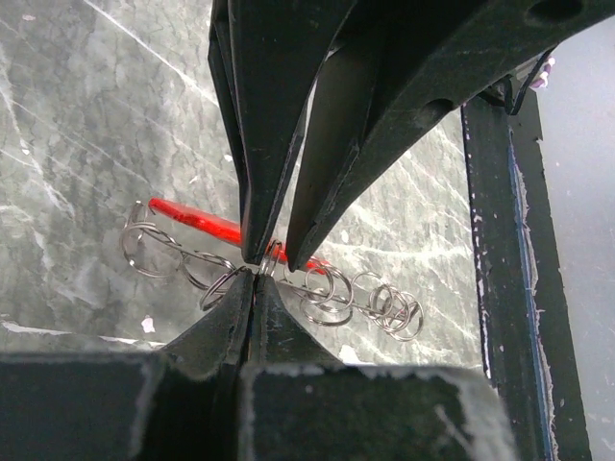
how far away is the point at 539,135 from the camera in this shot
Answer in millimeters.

469 millimeters

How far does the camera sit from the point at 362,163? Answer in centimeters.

11.2 centimeters

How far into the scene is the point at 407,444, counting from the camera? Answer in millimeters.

31 millimeters

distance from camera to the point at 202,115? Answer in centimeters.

25.4 centimeters

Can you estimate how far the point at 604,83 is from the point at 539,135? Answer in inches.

10.2 inches

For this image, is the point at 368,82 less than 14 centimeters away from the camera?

Yes

